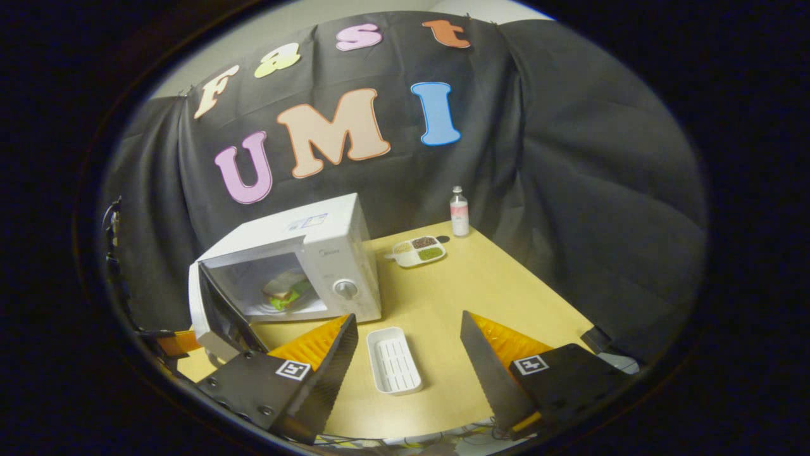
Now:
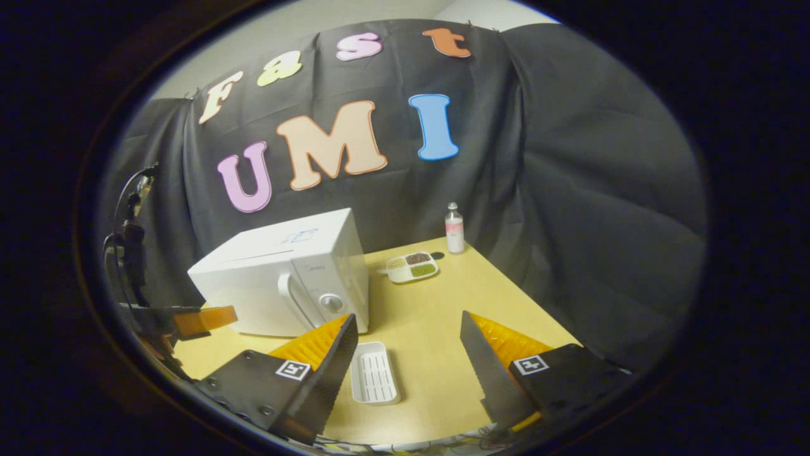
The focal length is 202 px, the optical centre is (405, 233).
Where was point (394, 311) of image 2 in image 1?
[406, 295]
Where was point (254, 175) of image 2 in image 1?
[254, 165]
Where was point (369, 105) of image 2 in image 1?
[371, 92]
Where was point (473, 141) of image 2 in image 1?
[474, 127]
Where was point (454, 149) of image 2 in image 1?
[456, 135]
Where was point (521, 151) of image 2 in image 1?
[520, 138]
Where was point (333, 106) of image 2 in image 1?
[335, 94]
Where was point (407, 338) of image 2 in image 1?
[422, 323]
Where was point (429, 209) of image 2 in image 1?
[432, 193]
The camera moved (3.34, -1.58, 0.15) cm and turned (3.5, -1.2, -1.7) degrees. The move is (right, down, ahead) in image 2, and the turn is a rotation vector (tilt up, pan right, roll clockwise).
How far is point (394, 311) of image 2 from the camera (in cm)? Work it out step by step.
Match in image 1: (406, 295)
Lens distortion: too large to triangulate
Depth ≈ 45.8 cm
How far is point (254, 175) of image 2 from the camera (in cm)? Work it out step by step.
Match in image 1: (254, 165)
Lens distortion: too large to triangulate
Depth ≈ 55.6 cm
